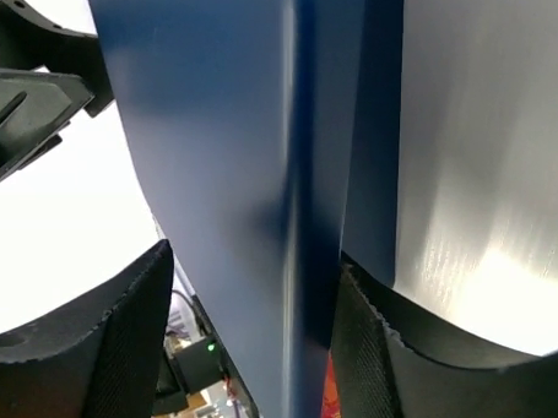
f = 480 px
From point 410,282, how far is point 394,55?
a) 6 cm b) 9 cm c) 15 cm d) 3 cm
=> b)
From point 110,408, how far is point 337,14?
a) 7 cm b) 12 cm
=> a)
From point 526,64, how far is point 352,375?
a) 8 cm b) 13 cm c) 33 cm d) 21 cm
=> a)
Of point 110,408 and point 394,55, which is a longer way from the camera?
a) point 110,408 b) point 394,55
=> b)
Tell me if point 352,375 is farther away than point 415,231.
a) Yes b) No
=> b)
Is point 410,282 further away from the camera than point 526,64?
a) Yes b) No
=> a)
For this image, determine the depth of point 337,14.
a) 8 cm b) 3 cm c) 5 cm
=> a)
